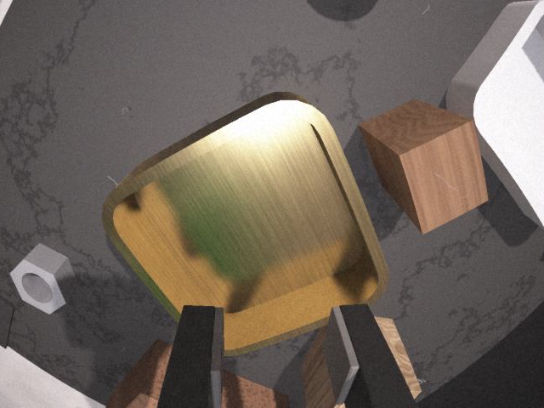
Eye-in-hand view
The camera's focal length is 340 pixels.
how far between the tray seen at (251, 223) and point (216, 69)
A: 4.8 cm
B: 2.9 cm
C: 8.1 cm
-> C: 8.1 cm
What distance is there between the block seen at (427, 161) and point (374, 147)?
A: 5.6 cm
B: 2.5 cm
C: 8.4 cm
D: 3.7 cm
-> D: 3.7 cm
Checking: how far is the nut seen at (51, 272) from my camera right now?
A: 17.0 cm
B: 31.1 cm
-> A: 17.0 cm
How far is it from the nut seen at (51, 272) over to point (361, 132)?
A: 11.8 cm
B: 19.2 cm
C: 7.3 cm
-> B: 19.2 cm
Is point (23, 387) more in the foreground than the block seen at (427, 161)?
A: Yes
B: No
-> B: No
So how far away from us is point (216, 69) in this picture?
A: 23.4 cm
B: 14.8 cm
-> B: 14.8 cm
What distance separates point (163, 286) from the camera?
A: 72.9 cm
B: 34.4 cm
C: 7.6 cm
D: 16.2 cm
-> D: 16.2 cm
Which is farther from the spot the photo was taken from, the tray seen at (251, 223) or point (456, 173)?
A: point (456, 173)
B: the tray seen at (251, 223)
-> B: the tray seen at (251, 223)
